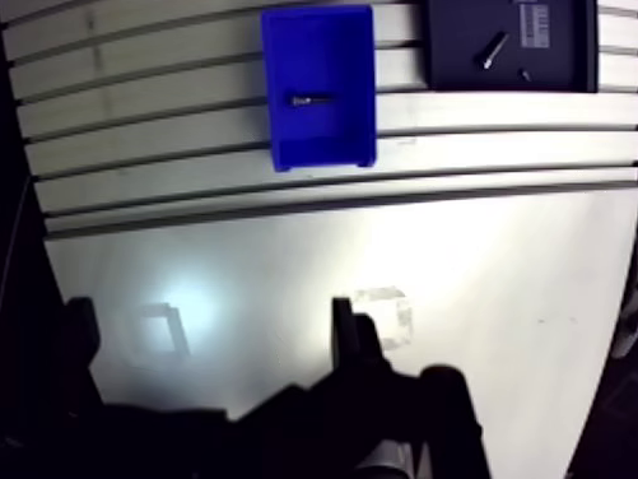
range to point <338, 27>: 19 inches
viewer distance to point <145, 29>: 19 inches
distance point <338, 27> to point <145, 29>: 8 inches
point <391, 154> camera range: 21 inches
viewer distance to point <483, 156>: 22 inches
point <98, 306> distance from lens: 24 inches
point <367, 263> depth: 23 inches
